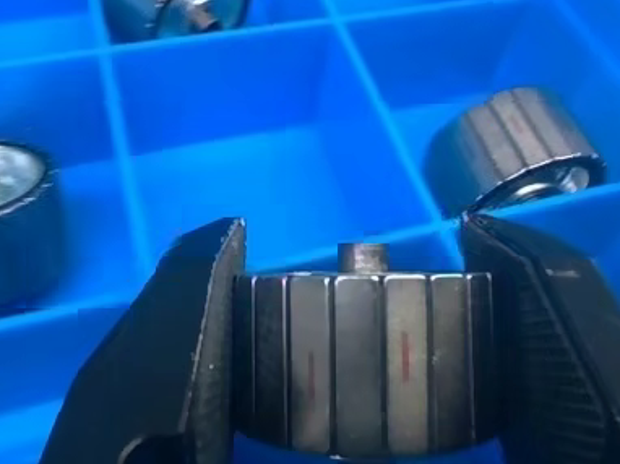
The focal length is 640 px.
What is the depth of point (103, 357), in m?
0.065
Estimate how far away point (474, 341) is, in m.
0.077
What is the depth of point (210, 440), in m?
0.066
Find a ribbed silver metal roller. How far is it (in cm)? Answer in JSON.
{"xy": [515, 150], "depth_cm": 13.0}
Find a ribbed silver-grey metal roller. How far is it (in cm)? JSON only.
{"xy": [367, 365], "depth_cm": 7.3}
